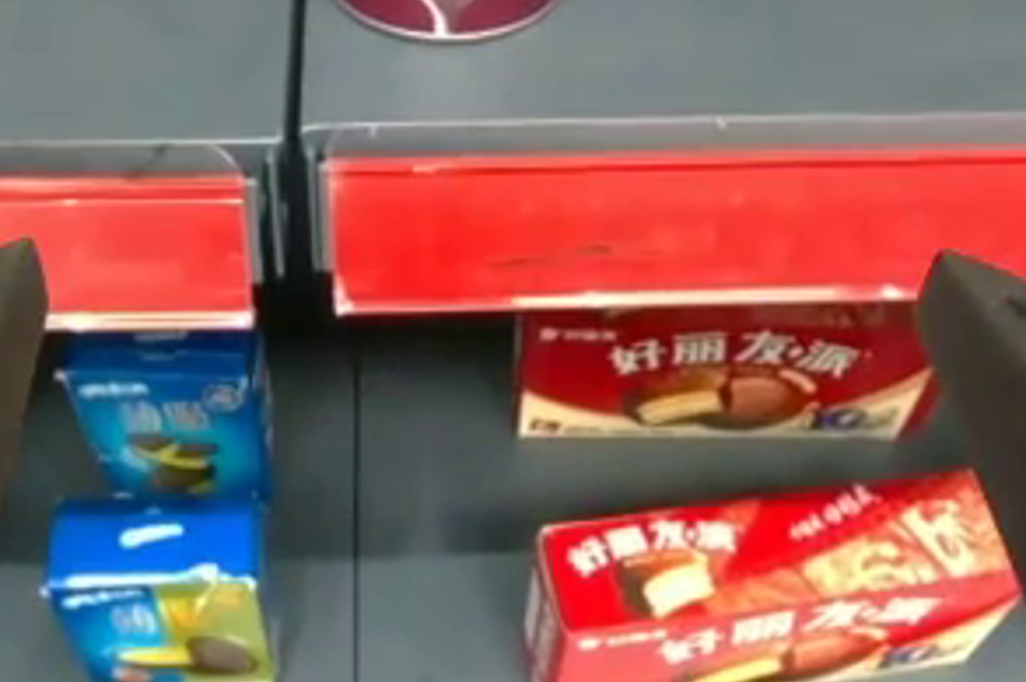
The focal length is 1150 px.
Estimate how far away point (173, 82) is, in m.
0.293
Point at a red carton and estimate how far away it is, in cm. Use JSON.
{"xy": [758, 596], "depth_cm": 50.8}
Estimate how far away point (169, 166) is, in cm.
27.8
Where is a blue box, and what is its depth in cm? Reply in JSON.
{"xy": [169, 386], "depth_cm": 56.9}
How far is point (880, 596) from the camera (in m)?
0.514
